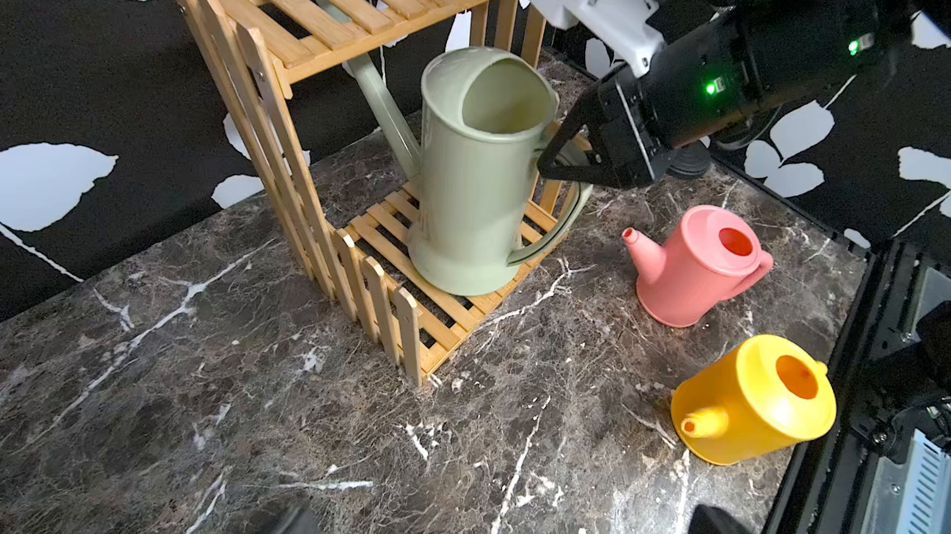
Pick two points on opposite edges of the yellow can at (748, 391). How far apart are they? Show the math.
Actual span ≈ 9.7 cm
Opposite edges: (735, 349), (767, 452)
Span in the image = √((767 - 735)² + (452 - 349)²) = 108 px
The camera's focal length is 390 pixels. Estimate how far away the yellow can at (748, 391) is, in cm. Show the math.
Distance from the camera = focal length × actual span / span in the image = 390 × 9.7 / 108 = 35.0 cm
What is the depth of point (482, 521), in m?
0.371
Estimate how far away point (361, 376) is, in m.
0.423
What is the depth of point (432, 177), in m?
0.349
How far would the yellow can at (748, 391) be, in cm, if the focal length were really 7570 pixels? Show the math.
Distance from the camera = focal length × actual span / span in the image = 7570 × 9.7 / 108 = 679.9 cm
